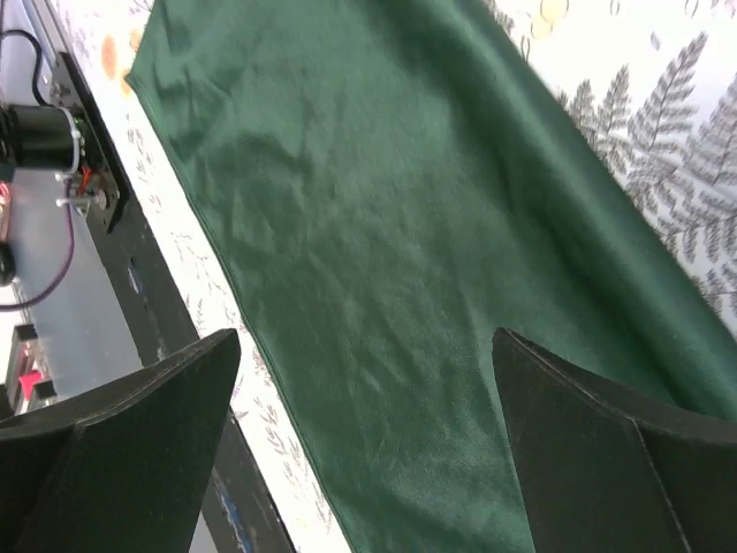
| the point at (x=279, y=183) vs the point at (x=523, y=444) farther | The point at (x=279, y=183) |
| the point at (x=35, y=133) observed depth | 16.5 inches |
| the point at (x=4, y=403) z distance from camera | 34.3 inches |
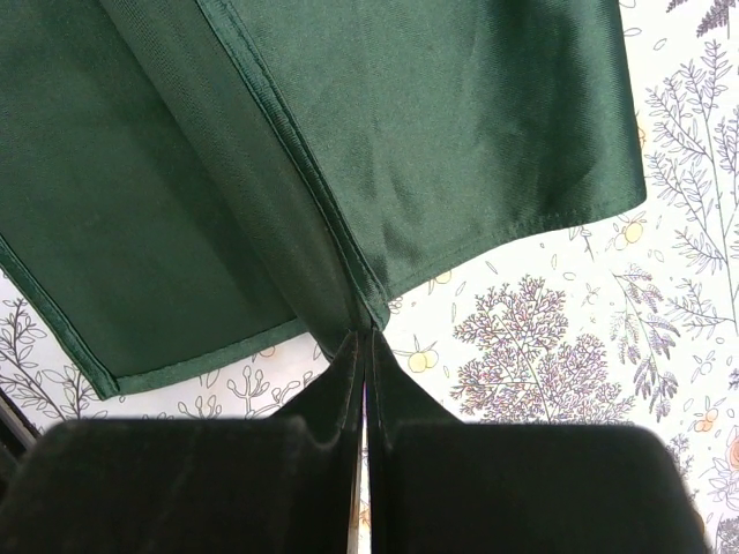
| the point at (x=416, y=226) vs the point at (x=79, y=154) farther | The point at (x=416, y=226) |
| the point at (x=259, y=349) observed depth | 7.6 inches |
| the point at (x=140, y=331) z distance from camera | 7.1 inches |
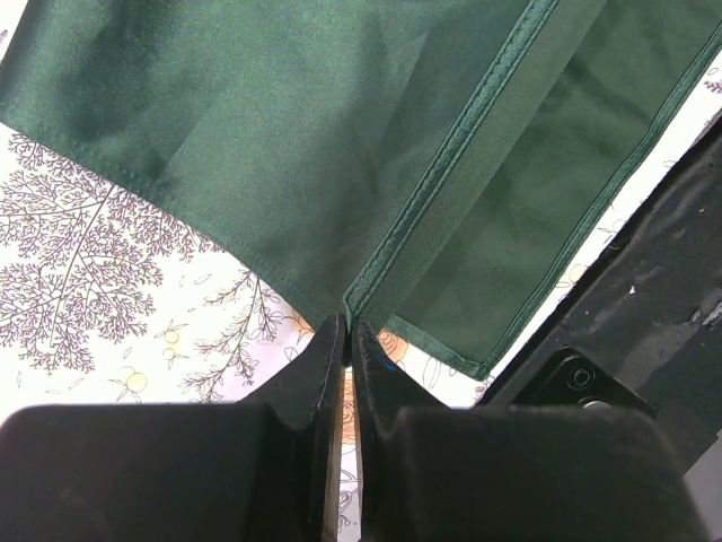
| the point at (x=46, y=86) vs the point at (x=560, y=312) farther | The point at (x=560, y=312) |
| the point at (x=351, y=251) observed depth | 8.1 inches |
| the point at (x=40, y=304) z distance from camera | 8.0 inches |
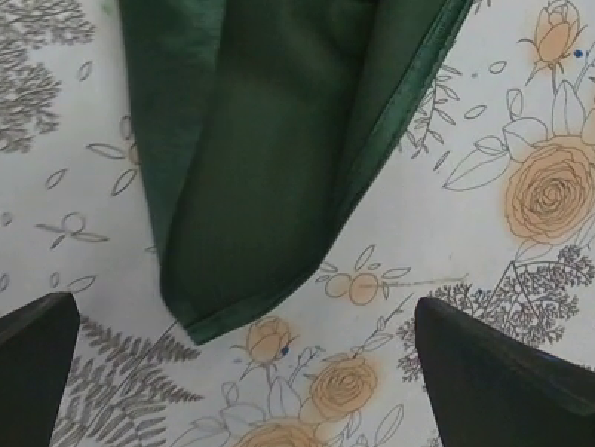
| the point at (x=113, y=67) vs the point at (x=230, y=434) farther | The point at (x=230, y=434) |
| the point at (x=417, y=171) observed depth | 7.9 inches |
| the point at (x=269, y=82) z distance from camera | 6.6 inches |
